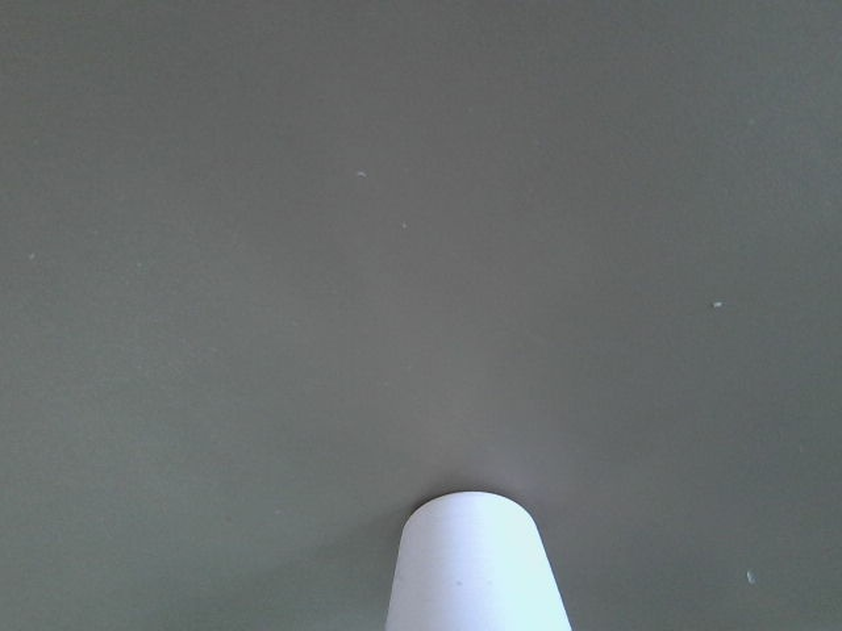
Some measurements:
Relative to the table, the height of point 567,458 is 0cm.
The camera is 17cm above the table.
